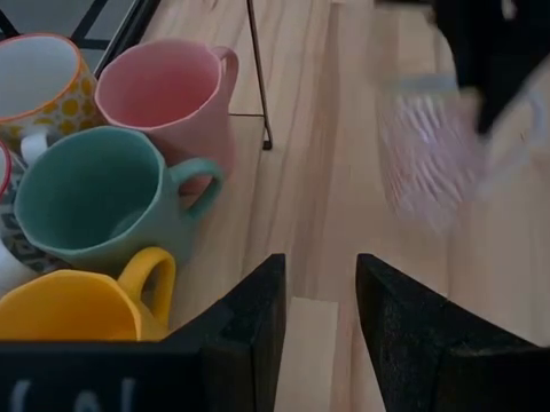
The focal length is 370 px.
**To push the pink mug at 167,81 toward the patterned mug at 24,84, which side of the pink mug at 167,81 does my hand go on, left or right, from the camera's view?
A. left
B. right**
B. right

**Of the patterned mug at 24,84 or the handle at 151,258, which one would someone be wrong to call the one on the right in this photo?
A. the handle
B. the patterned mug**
B. the patterned mug

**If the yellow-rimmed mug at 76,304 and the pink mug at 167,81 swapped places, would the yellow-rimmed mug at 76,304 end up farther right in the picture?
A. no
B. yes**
B. yes

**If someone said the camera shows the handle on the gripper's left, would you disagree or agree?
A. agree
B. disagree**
A. agree

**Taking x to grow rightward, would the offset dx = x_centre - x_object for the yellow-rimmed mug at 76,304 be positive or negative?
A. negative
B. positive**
B. positive

